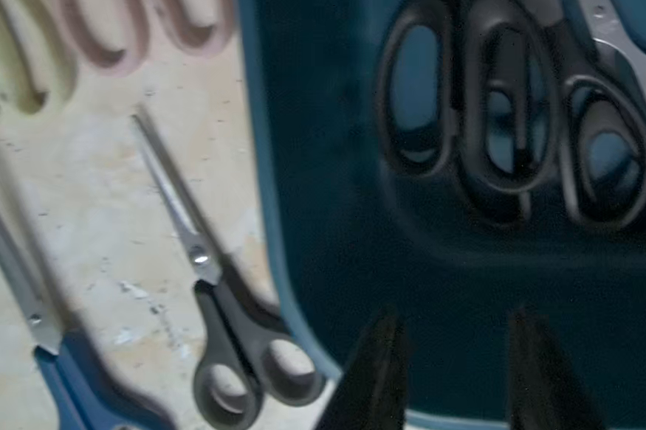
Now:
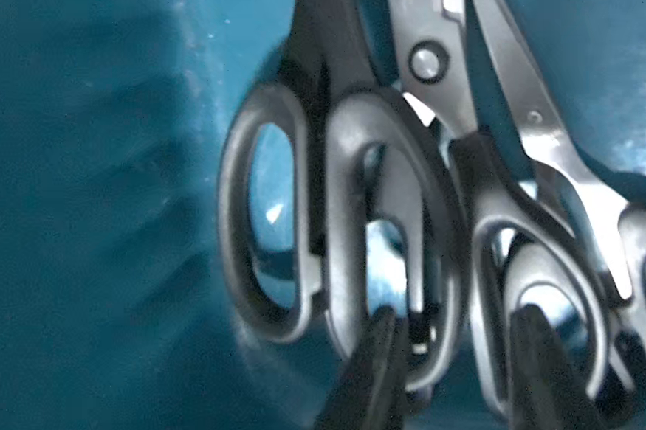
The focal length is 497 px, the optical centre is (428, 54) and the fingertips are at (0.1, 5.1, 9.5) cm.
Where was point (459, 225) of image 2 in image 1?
[553, 81]
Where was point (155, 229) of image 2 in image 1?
[331, 103]
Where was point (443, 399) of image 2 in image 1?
[533, 231]
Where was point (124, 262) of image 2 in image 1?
[323, 115]
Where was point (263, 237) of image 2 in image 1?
[395, 123]
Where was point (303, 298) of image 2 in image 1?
[443, 142]
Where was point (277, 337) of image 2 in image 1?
[420, 175]
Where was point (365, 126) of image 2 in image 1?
[496, 11]
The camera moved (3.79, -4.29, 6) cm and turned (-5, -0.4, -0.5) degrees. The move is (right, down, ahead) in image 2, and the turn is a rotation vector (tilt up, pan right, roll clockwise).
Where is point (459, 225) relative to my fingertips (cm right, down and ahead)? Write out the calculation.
In image 1: (553, 81)
Lens distortion: small
With the camera's turn undone = (553, 81) rotated by (5, 0.4, 0.5) degrees = (557, 39)
Disparity in y = 39 − 225 = -186 px
Pixels from centre = 39 − 54 = -15 px
Depth = (focal length × move down − pixels from centre × move ahead) ÷ disparity = (497 × (-4.29) − (-15) × 6) ÷ (-186) = (-2132.13 − (-90)) ÷ (-186) = -2042.13 ÷ (-186) = 11.0 cm
Right of the camera ≈ 0.7 cm
Down from the camera ≈ 3.5 cm
From the fingertips = (right, down, depth) − fingertips = (0.7, 3.5, 11.0) − (0.1, 5.1, 9.5) = (0.6, -1.6, 1.5) cm
Between the fingers? no
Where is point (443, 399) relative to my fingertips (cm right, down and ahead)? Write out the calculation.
In image 1: (533, 231)
Lens distortion: small
With the camera's turn undone = (533, 231) rotated by (5, 0.4, 0.5) degrees = (532, 185)
Disparity in y = 185 − 399 = -214 px
Pixels from centre = 185 − 54 = 131 px
Depth = (focal length × move down − pixels from centre × move ahead) ÷ disparity = (497 × (-4.29) − 131 × 6) ÷ (-214) = (-2132.13 − 786) ÷ (-214) = -2918.13 ÷ (-214) = 13.6 cm
Right of the camera ≈ 0.4 cm
Down from the camera ≈ 8.8 cm
From the fingertips = (right, down, depth) − fingertips = (0.4, 8.8, 13.6) − (0.1, 5.1, 9.5) = (0.3, 3.7, 4.1) cm
Between the fingers? no
